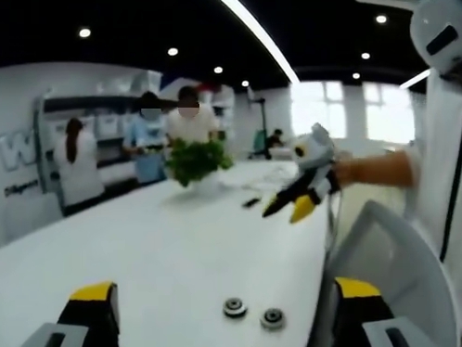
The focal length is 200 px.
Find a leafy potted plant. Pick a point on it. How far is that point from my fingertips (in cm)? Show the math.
Where the fingertips would meet: at (226, 285), depth ≈ 11.6 cm
Leafy potted plant: at (193, 163), depth ≈ 93.6 cm
Forward = object depth − fingertip depth = 93.6 − 11.6 = 82.0 cm
Right of the fingertips ≈ -13.7 cm
Down from the fingertips ≈ -19.7 cm
Distance = √(forward² + right² + down²) = √(82.0² + (-13.7)² + (-19.7)²) = 85.4 cm
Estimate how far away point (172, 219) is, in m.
0.77
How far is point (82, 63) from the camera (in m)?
1.89
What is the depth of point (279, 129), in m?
4.51
